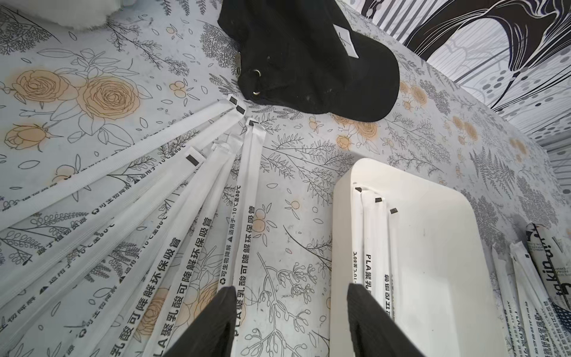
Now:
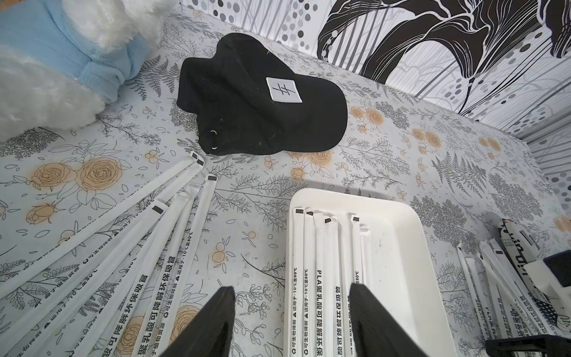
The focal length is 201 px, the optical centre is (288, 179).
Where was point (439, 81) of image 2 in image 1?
[482, 69]
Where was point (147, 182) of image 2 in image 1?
[173, 121]
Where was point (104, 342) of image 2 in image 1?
[121, 318]
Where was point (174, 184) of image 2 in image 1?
[209, 130]
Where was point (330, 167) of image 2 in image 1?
[376, 141]
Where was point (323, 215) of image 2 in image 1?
[374, 193]
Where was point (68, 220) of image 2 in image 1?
[66, 151]
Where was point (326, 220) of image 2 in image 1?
[377, 200]
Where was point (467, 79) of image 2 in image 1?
[511, 73]
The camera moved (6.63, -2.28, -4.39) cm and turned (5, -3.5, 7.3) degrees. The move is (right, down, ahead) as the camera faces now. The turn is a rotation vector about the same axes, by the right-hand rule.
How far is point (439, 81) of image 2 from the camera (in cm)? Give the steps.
Same point in image 1: (482, 69)
Lens distortion: small, but non-square pixels can throw off triangulation
Depth by eye ≈ 48.5 cm
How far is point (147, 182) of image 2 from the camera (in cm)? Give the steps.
Same point in image 1: (173, 121)
Lens distortion: small
Without the rotation = (173, 121) rotated by (-5, 3.5, -7.3) degrees = (186, 155)
Disparity in x = 186 - 147 = 39 px
Pixels from centre = 186 - 288 = -102 px
Depth = (focal length * move right - pixels from centre * move ahead) / disparity = (201 * 6.63 - (-102) * (-4.39)) / 39 = (1332.63 - 447.78) / 39 = 884.85 / 39 = 22.7 cm
